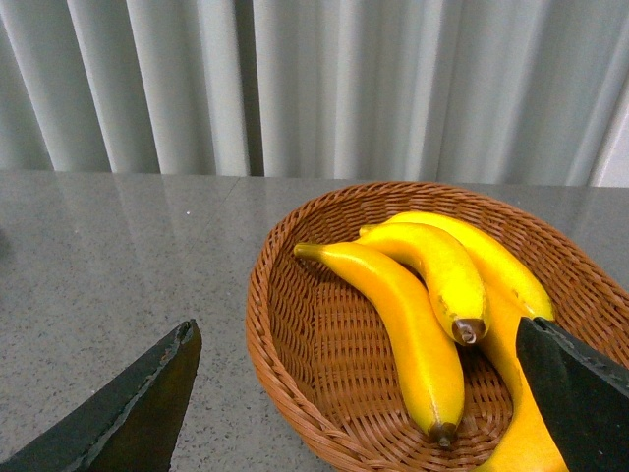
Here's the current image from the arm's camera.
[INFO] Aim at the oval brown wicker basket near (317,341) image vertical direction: down
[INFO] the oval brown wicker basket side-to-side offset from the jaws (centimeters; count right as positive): -0.6
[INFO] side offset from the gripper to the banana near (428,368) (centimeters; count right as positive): +6.1
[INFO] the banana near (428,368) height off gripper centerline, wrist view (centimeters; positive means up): -11.5
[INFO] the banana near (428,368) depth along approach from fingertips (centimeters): 9.0
